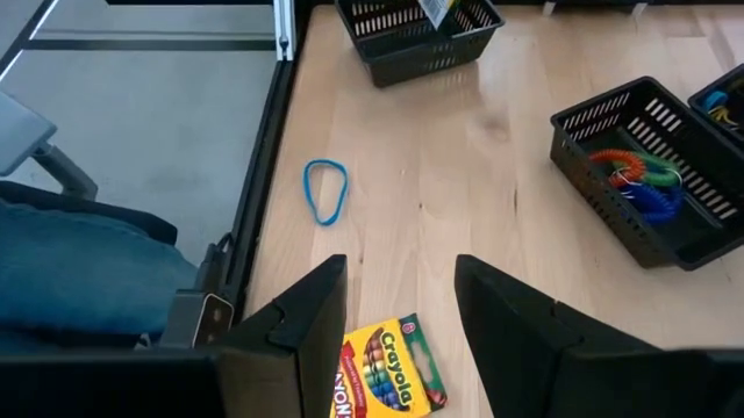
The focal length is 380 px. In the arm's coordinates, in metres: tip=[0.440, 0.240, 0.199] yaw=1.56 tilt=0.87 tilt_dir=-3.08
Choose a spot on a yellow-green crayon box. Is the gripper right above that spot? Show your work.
Yellow-green crayon box: at (388, 384)
Going straight down, the gripper lands at: (405, 359)
Gap right in the picture ≈ -0.013 m
Gap up in the picture ≈ -0.017 m
Picture right, in the arm's axes = (cos(yaw), sin(yaw)) = (cos(1.56), sin(1.56)) = (0.011, 1.000)
Picture up, in the arm's axes = (-sin(yaw), cos(yaw)) = (-1.000, 0.011)
Move = gap right × picture right + gap up × picture up = -0.013 × (0.011, 1.000) + (-0.017) × (-1.000, 0.011) = (0.017, -0.013) m
New position = tip + move = (0.440, 0.240) + (0.017, -0.013) = (0.457, 0.227) m
Distance to move = √(0.017² + (-0.013)²) = 0.021 m
Lined up (within 0.02 m)? 0.021 ≥ 0.02, so no
